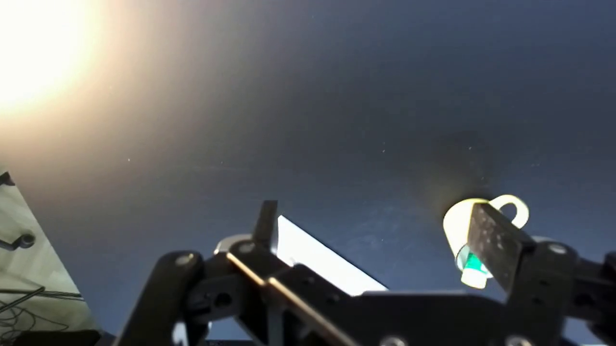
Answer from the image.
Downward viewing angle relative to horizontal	58°
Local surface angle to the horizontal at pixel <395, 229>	0°
